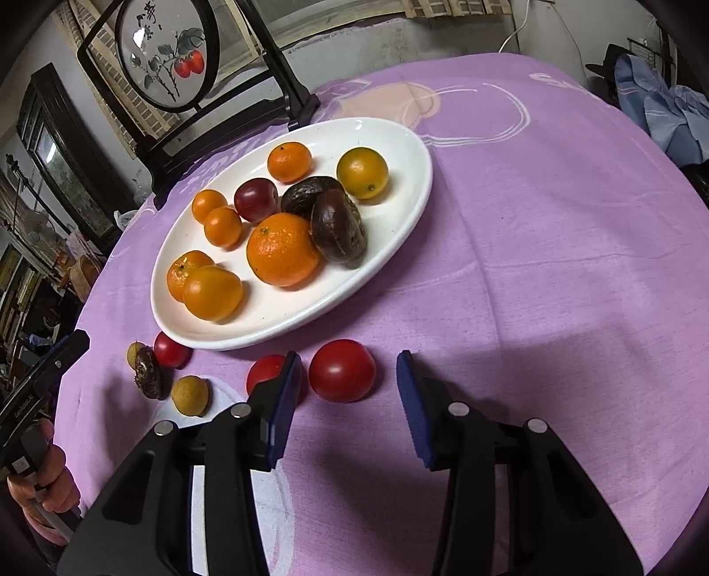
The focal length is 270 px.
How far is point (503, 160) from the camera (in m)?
0.169
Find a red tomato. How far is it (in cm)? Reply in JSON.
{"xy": [343, 368], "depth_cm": 11.3}
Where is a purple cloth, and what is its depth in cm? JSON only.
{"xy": [547, 282], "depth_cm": 11.4}
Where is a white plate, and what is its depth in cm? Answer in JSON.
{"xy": [274, 310], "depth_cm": 16.5}
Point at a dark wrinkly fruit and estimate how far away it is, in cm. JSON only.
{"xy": [338, 232], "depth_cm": 13.8}
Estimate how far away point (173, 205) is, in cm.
37.3
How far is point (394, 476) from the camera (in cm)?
9.8
